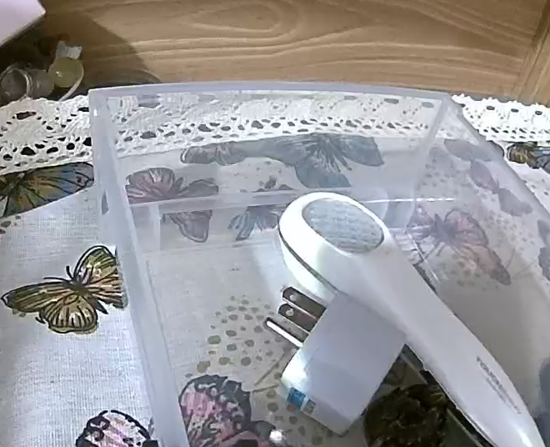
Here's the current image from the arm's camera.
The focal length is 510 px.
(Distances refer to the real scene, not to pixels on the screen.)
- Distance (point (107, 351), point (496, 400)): 146 millimetres
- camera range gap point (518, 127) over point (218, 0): 52 millimetres
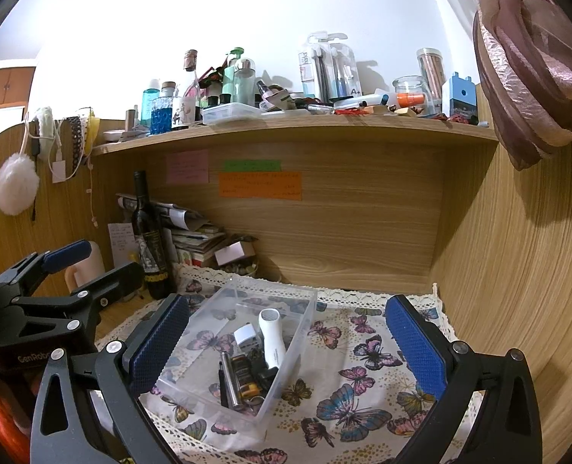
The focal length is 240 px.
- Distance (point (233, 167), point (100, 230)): 375 millimetres
